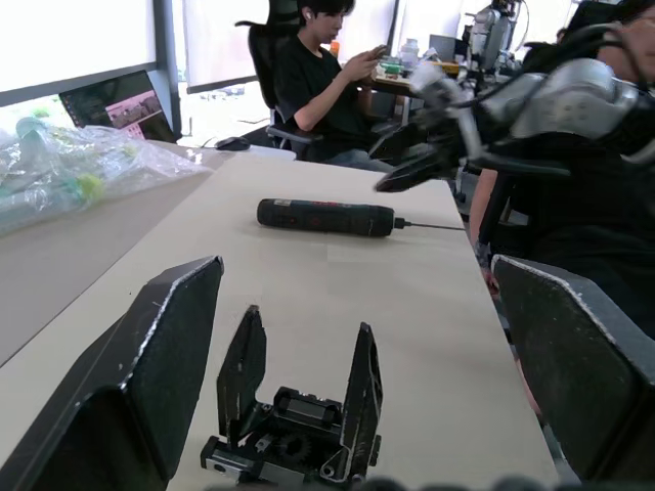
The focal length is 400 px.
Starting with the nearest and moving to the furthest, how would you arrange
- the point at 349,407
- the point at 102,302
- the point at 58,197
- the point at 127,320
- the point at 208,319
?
the point at 127,320, the point at 208,319, the point at 349,407, the point at 102,302, the point at 58,197

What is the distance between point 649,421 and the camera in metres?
0.058

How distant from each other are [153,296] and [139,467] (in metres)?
0.028

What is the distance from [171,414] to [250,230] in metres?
0.447

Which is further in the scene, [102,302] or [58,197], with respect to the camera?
[58,197]

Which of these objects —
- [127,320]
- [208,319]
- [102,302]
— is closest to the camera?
[127,320]

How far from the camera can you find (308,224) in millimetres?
514

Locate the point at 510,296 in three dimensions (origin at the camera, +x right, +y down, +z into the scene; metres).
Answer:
(0.043, 0.012, 0.094)

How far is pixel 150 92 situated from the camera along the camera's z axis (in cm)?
113.7

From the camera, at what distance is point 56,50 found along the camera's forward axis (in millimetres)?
1047

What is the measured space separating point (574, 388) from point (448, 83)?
1.171 ft

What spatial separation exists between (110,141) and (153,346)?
675mm

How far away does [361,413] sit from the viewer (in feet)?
0.538

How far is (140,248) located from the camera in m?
0.450

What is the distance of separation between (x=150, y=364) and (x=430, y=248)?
472 millimetres

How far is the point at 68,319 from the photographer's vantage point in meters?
0.342

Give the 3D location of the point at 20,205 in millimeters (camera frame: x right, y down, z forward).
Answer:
(-348, -44, 454)

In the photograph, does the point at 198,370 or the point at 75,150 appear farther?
the point at 75,150

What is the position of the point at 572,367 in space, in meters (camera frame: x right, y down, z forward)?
(0.043, 0.022, 0.069)

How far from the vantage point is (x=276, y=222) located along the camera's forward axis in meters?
0.515

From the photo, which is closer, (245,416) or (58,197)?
(245,416)

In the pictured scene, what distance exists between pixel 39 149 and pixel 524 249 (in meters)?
0.906

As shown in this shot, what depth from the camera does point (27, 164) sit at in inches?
19.24
